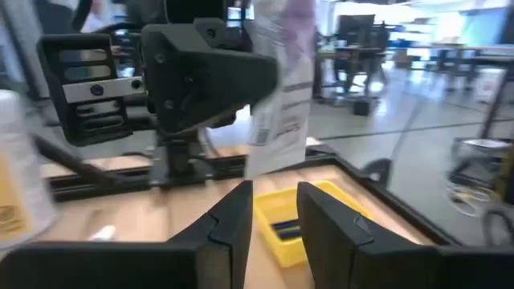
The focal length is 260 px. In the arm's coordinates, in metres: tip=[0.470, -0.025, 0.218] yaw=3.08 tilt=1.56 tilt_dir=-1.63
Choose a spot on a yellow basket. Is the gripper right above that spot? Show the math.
Yellow basket: pixel (275, 211)
Spot straight below the gripper: below the image
Error right in the image: about 0.024 m
Error up in the image: about 0.271 m
Image right, in the arm's axes = (cos(yaw), sin(yaw)) = (cos(3.08), sin(3.08)) = (-0.998, 0.062)
Image up, in the arm's axes = (-sin(yaw), cos(yaw)) = (-0.062, -0.998)
Move = error right * image right + error up * image up = 0.024 * (-0.998, 0.062) + 0.271 * (-0.062, -0.998) = (-0.041, -0.269) m
New position = tip + move = (0.470, -0.025) + (-0.041, -0.269) = (0.429, -0.294) m
Length of the move = sqrt((-0.041)^2 + (-0.269)^2) = 0.272 m
Lined up (within 0.02 m)? 0.272 >= 0.02, so no
